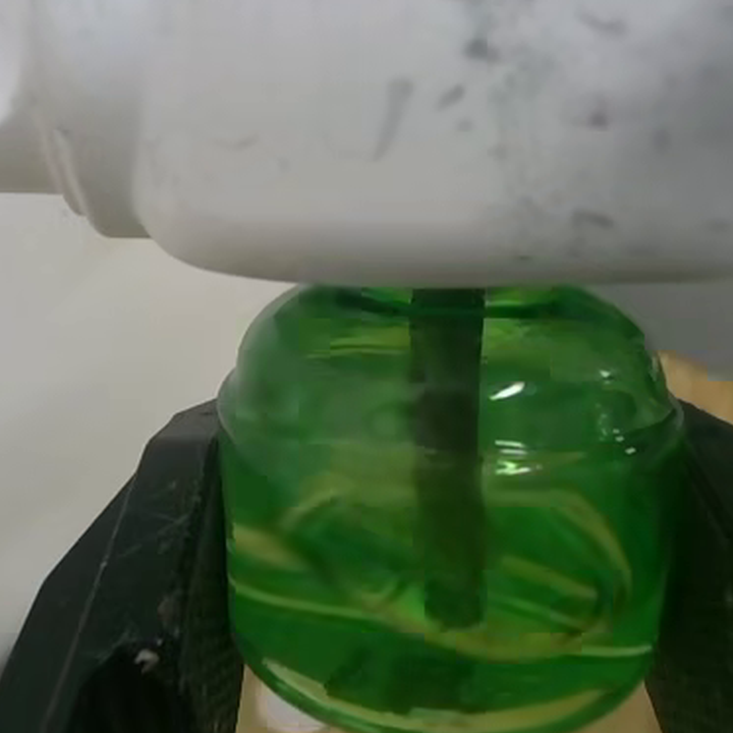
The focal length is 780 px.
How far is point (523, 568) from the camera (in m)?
0.06
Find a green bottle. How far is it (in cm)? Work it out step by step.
Position in the image: (382, 551)
Endpoints: (227, 516), (670, 520)
Apparent span = √((670 - 227)² + (520 - 516)²) = 443 px
True span ≈ 3.8 cm
Depth = focal length × true span / apparent span = 780 × 3.8 / 443 = 6.7 cm
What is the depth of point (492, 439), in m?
0.06
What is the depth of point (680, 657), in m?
0.07
